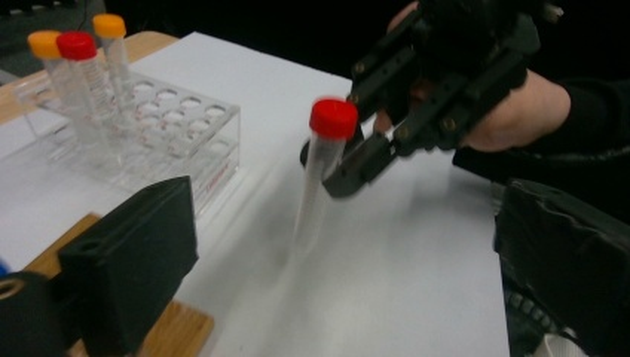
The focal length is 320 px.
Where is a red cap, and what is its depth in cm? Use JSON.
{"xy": [333, 113], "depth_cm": 14.2}
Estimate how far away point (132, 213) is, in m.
0.065
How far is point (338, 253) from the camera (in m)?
0.276
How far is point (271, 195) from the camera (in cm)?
31.2
